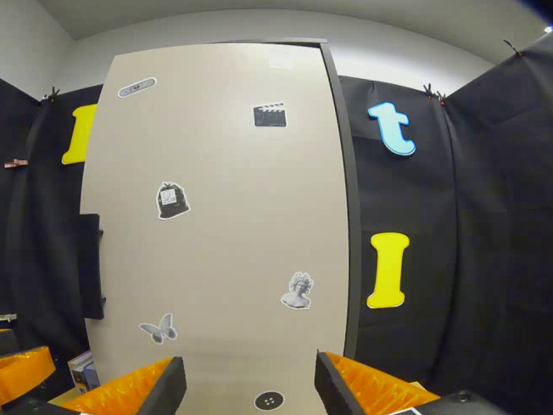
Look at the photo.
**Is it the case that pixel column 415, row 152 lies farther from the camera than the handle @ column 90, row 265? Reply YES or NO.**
YES.

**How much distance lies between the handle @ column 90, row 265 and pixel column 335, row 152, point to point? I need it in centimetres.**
About 32.5 centimetres.

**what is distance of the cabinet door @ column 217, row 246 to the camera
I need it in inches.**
About 11.4 inches.

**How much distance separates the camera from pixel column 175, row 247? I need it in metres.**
About 0.286 metres.

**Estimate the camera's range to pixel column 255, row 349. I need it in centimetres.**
About 26.8 centimetres.

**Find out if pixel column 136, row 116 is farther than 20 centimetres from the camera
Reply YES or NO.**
YES.

